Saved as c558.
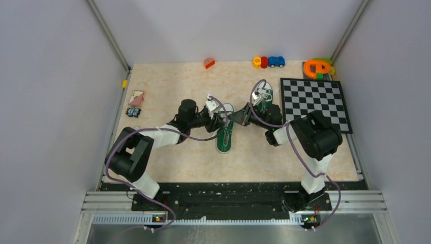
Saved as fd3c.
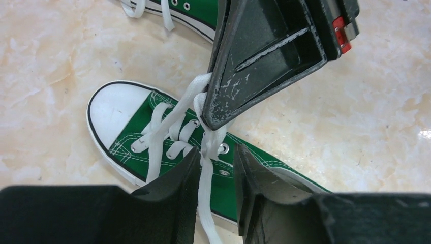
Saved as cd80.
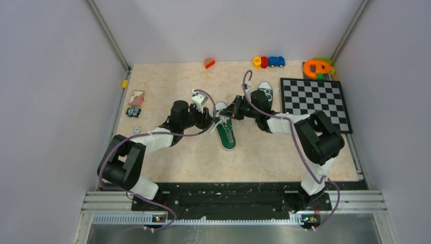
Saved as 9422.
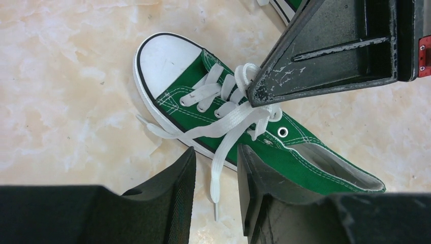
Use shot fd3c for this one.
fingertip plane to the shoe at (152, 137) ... 30 millimetres
